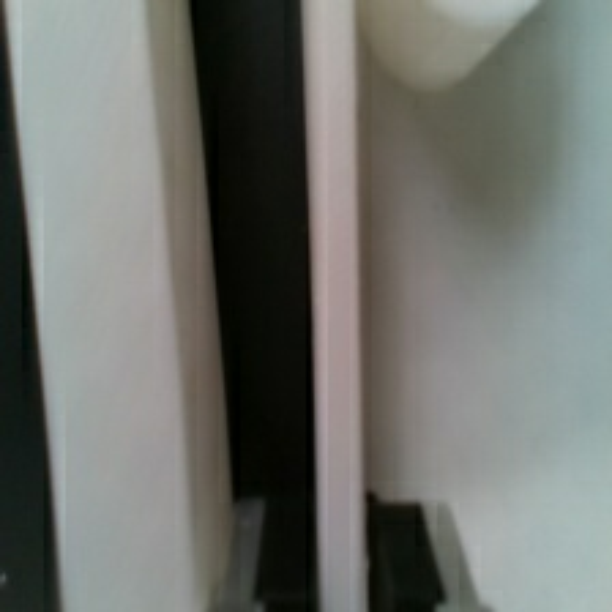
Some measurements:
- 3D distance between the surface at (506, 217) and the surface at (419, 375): 31 mm.
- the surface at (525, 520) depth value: 110 mm.
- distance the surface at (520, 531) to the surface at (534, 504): 5 mm.
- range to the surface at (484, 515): 110 mm.
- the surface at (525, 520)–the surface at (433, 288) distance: 41 mm.
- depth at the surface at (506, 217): 109 mm.
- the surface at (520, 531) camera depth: 110 mm.
